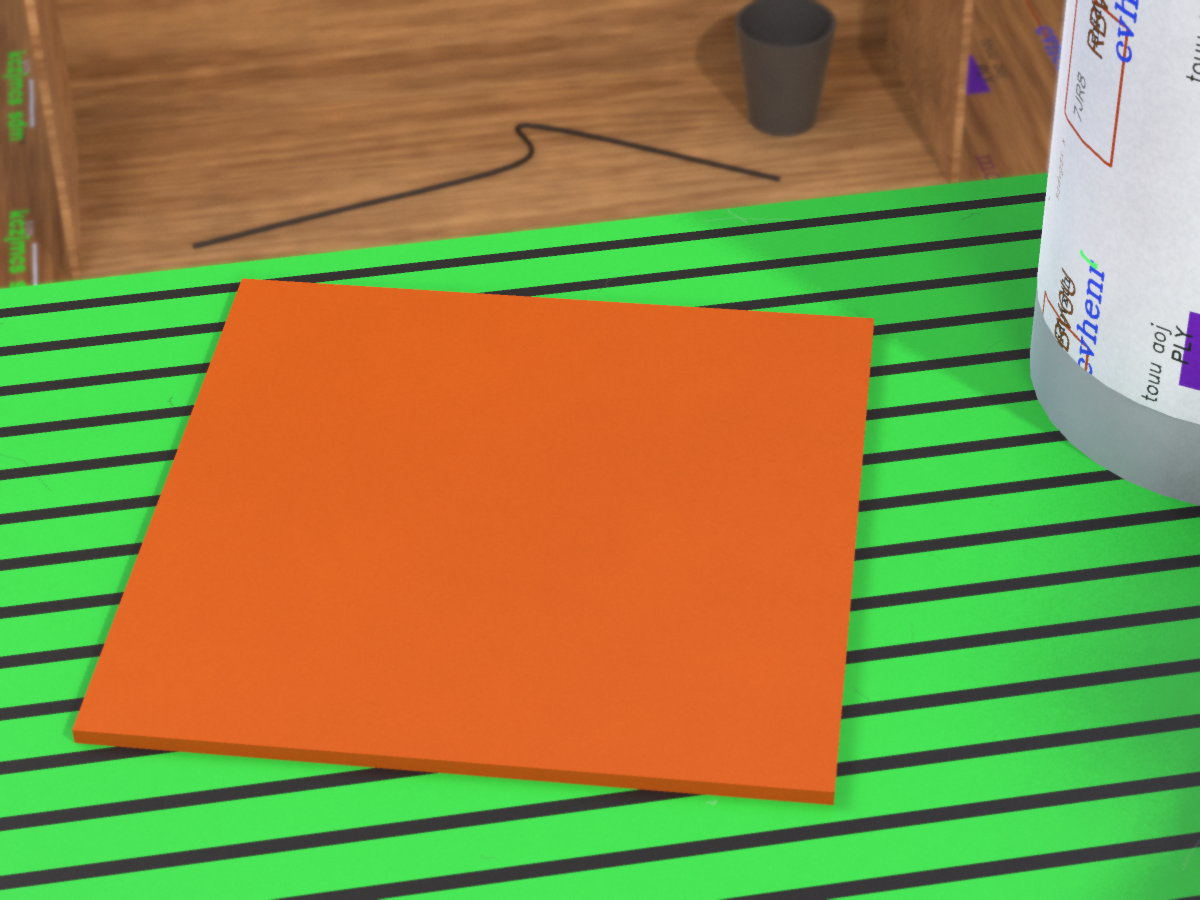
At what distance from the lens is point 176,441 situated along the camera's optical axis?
1.391 feet

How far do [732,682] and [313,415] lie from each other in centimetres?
8.5

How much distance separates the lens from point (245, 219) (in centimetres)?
193.0

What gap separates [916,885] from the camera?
35.4 centimetres

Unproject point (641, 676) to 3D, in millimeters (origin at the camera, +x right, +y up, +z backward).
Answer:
(6, -31, -380)

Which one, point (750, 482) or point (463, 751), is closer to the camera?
point (463, 751)

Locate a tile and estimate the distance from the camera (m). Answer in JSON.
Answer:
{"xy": [504, 543], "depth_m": 0.401}

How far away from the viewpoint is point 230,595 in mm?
394

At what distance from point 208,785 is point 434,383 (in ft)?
0.282

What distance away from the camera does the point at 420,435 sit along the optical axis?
420 mm

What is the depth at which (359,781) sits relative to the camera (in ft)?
1.211

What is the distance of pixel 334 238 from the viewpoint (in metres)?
1.911

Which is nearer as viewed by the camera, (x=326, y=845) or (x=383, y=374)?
(x=326, y=845)

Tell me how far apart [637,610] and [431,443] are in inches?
1.90

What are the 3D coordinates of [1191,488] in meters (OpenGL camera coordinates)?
(0.087, -0.006, -0.408)

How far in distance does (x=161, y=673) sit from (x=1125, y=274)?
0.480ft

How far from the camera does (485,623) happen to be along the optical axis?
1.275ft
